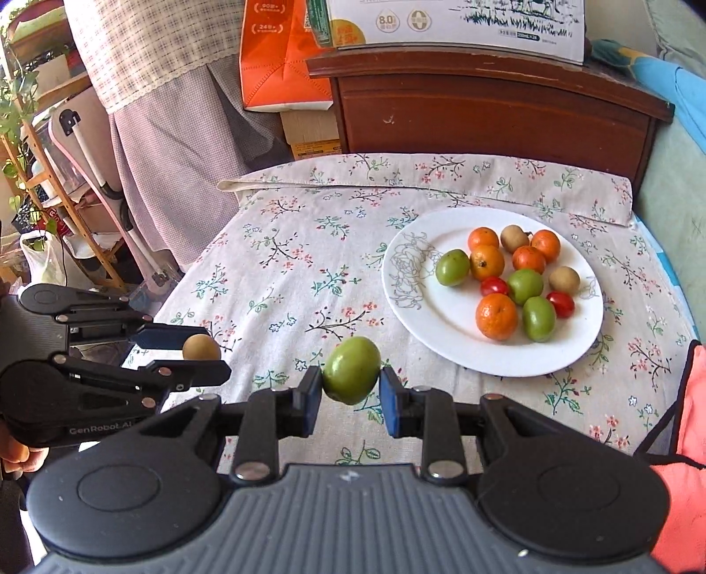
| camera-to-white plate located at (449, 329) distance (cm) | 24.0 |
| camera-to-green fruit located at (351, 370) distance (cm) | 13.6 |
| camera-to-pixel (569, 339) distance (cm) | 21.2 |
